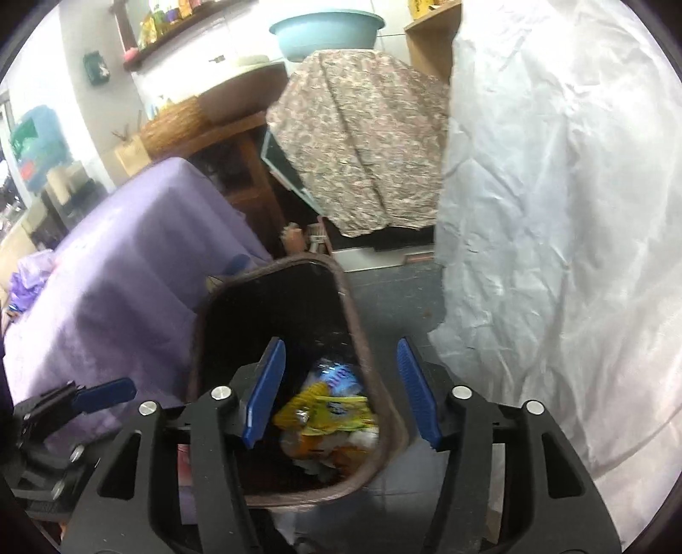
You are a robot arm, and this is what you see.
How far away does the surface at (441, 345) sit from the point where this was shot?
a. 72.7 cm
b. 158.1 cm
a
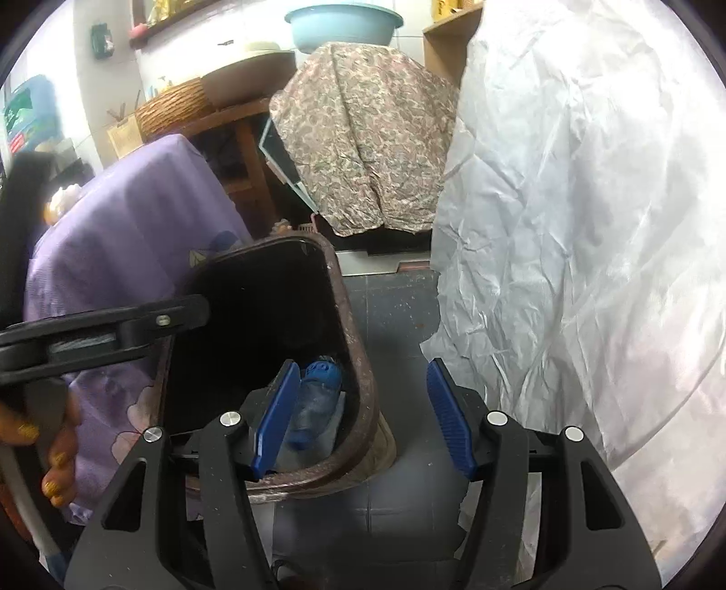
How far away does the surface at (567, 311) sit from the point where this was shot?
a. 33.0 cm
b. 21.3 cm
b
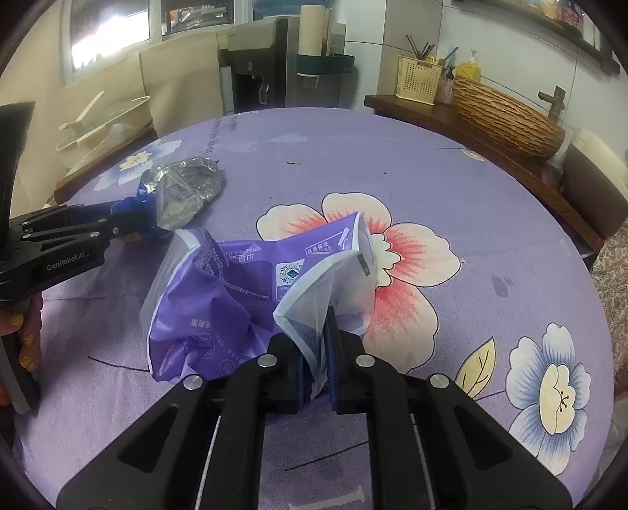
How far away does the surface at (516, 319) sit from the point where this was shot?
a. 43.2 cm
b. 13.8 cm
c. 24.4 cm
b
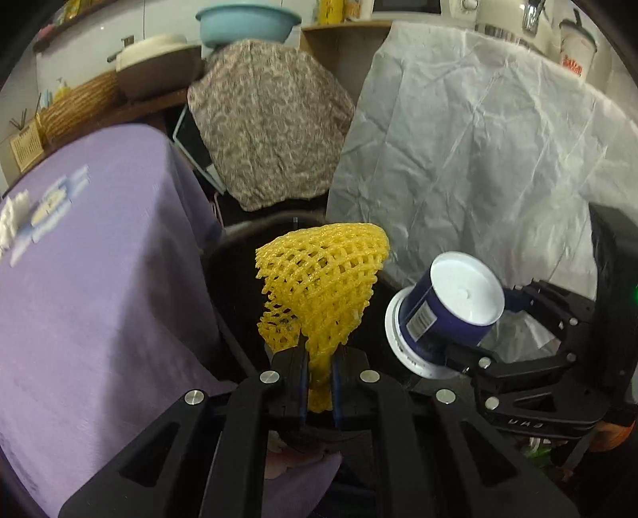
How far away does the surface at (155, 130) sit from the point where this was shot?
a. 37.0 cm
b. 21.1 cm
b
